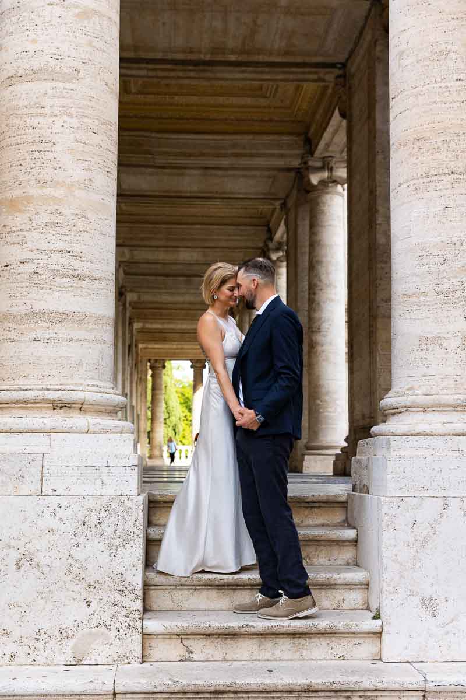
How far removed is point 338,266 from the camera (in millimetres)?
19125

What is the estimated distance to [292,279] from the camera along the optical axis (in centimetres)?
2158

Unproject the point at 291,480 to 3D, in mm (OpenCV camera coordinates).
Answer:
(896, 1993, 12930)

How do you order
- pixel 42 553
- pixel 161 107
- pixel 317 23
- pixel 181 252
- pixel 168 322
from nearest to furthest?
pixel 42 553 → pixel 317 23 → pixel 161 107 → pixel 181 252 → pixel 168 322

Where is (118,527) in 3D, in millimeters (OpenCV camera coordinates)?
(-837, 1296, 6172)

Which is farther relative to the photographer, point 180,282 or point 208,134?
point 180,282

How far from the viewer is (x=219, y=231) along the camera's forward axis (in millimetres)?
27719

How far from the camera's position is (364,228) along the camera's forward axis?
14.2 metres

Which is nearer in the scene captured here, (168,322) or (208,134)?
(208,134)

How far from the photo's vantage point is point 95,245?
6.75 m

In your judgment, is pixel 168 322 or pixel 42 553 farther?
pixel 168 322

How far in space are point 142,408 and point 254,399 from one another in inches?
1699

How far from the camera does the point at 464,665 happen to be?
19.9 feet

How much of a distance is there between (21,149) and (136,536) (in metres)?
3.14

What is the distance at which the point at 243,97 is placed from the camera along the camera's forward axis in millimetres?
18703

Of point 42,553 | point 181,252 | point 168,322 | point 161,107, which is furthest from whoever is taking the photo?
point 168,322

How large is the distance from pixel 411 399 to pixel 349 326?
28.7 feet

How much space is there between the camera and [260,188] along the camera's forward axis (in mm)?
23094

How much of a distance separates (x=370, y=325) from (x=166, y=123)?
348 inches

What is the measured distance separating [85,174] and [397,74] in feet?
9.12

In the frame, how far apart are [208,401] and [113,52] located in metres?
3.03

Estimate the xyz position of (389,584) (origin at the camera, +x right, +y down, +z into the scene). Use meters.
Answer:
(1.15, 1.73, 6.23)

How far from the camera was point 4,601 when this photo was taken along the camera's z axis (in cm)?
602
